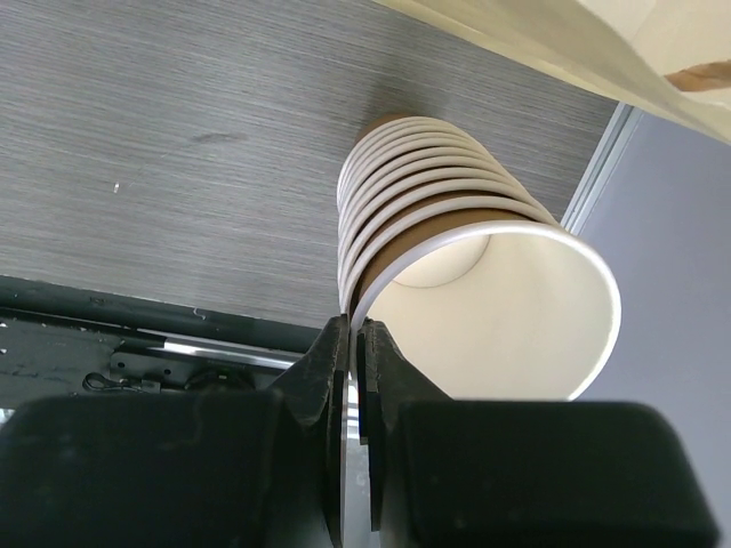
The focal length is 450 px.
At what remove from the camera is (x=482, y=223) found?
11.9 cm

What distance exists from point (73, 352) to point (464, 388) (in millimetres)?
376

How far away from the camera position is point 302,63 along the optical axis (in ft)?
1.01

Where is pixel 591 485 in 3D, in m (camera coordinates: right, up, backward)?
(0.016, -0.015, -0.031)

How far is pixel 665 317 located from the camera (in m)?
0.32

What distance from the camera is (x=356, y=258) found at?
15.7cm

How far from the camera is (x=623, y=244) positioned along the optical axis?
36.8cm

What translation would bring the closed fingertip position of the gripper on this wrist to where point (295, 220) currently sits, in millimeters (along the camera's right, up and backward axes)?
(-55, 60, -212)

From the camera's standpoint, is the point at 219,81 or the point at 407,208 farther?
the point at 219,81

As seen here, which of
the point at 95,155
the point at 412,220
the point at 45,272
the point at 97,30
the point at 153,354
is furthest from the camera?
the point at 153,354

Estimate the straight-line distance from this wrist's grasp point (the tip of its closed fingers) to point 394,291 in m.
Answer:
0.07

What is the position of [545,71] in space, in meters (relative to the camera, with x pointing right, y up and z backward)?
(0.126, 0.143, -0.314)

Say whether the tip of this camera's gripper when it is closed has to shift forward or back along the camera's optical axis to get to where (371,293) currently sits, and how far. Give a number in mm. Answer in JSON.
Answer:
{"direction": "back", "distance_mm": 21}

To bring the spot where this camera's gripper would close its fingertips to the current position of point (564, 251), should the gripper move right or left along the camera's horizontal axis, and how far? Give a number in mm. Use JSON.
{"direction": "right", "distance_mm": 68}

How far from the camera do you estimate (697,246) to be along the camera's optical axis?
1.000 feet

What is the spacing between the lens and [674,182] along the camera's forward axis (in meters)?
0.33

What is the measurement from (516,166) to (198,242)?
0.26m

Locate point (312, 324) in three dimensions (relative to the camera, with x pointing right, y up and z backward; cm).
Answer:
(-5.0, -4.7, -41.0)

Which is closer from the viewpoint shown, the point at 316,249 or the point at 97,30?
the point at 97,30

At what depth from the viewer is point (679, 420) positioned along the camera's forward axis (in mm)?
298

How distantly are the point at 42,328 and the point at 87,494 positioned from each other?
0.44 m

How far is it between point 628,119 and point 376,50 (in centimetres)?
20.6

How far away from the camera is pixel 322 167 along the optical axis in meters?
0.34

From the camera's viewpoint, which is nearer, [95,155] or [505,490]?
[505,490]

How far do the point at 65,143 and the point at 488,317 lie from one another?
31.5 cm

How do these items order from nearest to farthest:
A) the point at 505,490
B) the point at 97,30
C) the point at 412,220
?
the point at 505,490
the point at 412,220
the point at 97,30

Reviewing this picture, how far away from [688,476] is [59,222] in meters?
0.41
